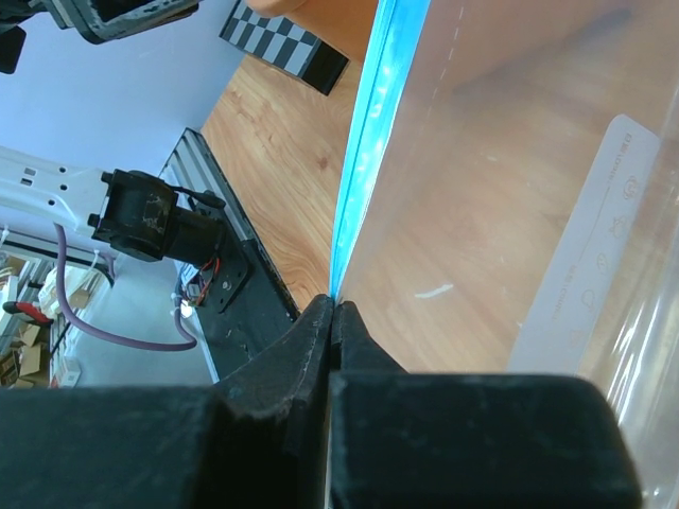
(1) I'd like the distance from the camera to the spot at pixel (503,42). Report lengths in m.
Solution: The depth is 0.353 m.
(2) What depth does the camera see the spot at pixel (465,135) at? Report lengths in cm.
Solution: Maybe 35.4 cm.
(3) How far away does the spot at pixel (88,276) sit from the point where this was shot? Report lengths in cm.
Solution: Roughly 87.8 cm.
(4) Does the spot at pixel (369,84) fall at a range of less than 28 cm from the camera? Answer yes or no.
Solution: yes
